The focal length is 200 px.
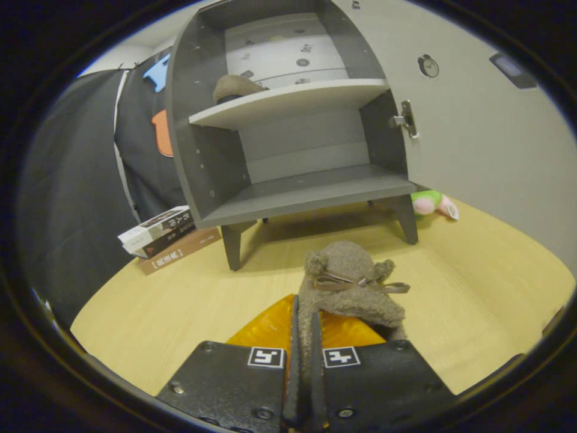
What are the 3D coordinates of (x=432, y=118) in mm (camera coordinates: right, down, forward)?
(152, -127, 144)

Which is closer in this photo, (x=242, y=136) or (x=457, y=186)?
(x=457, y=186)

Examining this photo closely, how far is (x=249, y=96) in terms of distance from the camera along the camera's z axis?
0.801 feet

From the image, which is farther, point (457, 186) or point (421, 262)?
point (421, 262)

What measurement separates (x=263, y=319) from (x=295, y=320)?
0.020 meters

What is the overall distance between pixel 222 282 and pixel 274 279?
10.2cm

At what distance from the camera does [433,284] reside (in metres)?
0.193

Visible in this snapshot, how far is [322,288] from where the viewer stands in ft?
0.415

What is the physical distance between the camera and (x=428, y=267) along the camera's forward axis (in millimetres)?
227

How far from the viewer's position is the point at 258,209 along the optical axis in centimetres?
27.5

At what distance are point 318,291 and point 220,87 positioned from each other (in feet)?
1.231

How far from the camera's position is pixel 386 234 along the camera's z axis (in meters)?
0.345

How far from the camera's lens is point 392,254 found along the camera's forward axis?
28.4 cm

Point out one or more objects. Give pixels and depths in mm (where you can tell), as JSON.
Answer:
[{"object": "cabinet", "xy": [297, 138], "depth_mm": 473}, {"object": "door", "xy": [482, 150]}]

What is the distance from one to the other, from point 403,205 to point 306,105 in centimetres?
27.8

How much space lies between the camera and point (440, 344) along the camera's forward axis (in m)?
0.107

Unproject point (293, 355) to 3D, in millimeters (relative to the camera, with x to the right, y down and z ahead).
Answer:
(1, 71, 67)

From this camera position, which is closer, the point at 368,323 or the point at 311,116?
the point at 368,323
